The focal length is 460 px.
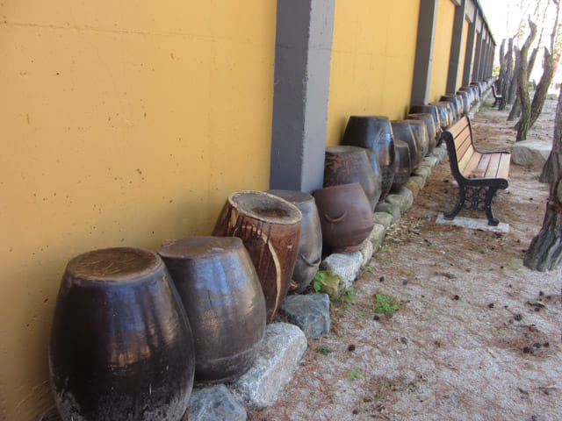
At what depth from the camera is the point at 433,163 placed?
7969 millimetres

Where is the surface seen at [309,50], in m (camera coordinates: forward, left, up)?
(3.40, -0.21, 1.17)

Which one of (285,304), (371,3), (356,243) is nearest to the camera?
(285,304)

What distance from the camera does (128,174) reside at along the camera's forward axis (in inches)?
92.6

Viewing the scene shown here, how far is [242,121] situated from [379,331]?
1.71m

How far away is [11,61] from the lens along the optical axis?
170 centimetres

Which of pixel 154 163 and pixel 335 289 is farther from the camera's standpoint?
pixel 335 289

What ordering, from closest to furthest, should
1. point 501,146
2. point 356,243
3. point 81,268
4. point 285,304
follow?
point 81,268 → point 285,304 → point 356,243 → point 501,146

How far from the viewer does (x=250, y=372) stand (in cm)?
224

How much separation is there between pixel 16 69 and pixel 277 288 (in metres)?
1.59

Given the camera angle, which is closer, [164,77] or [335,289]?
[164,77]

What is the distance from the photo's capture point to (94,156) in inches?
83.7

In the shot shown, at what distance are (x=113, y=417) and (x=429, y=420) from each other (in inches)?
59.6

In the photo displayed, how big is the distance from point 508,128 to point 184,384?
1450cm

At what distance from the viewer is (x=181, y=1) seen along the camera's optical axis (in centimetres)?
253

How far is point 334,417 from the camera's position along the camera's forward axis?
228cm

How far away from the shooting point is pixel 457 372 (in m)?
2.69

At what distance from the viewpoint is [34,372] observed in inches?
76.5

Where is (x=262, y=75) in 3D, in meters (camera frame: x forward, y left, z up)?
(3.41, 0.14, 0.99)

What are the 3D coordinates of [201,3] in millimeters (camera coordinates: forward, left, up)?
(2689, 461, 1204)

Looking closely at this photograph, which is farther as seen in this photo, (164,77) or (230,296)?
(164,77)

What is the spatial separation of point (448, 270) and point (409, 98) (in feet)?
18.1

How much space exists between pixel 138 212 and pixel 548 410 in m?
2.39
